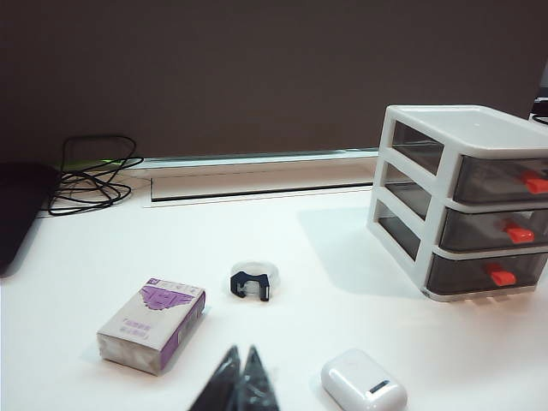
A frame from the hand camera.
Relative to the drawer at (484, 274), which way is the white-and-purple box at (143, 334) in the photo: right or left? left
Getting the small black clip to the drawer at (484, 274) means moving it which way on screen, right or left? right
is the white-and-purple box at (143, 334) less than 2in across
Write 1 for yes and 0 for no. 0
